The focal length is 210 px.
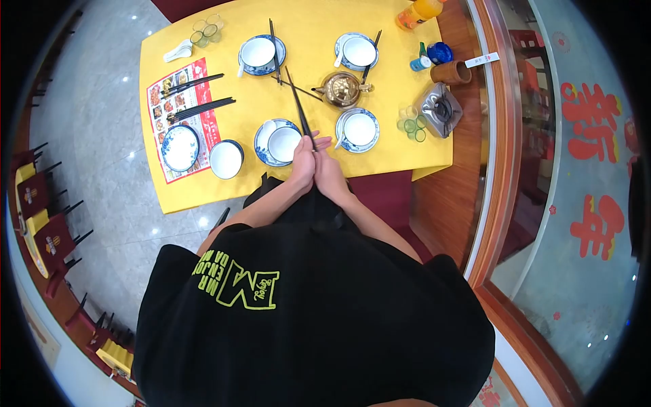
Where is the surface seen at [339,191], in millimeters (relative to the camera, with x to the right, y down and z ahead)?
(28, -40, 470)

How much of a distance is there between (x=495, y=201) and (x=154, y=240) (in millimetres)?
2385

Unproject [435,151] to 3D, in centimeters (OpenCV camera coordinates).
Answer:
(46.5, -24.6, 78.2)

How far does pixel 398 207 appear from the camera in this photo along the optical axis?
3.959ft

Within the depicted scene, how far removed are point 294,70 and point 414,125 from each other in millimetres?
482

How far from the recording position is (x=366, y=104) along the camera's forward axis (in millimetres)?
671

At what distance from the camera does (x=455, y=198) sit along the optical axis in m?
0.84

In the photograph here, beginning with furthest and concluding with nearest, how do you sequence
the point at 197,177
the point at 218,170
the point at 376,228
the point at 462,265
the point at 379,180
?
the point at 379,180, the point at 462,265, the point at 197,177, the point at 218,170, the point at 376,228

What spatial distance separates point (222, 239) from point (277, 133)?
46.8 cm

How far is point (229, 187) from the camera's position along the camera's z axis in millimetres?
692

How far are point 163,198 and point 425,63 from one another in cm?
115.2

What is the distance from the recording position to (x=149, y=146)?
0.57 m

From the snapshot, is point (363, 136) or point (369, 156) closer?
point (363, 136)

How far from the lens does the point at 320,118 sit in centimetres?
67.0

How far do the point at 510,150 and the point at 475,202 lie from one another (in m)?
0.28

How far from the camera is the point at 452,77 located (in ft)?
1.82

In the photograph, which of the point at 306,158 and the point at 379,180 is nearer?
the point at 306,158

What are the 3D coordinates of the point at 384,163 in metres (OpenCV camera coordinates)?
(0.219, -0.172, 0.756)

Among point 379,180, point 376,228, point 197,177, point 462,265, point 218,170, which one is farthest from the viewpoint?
point 379,180

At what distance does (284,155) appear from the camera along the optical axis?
67.6cm

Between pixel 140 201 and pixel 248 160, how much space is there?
1573mm

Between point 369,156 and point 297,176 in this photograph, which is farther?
point 369,156

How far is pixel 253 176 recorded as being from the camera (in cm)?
70.3
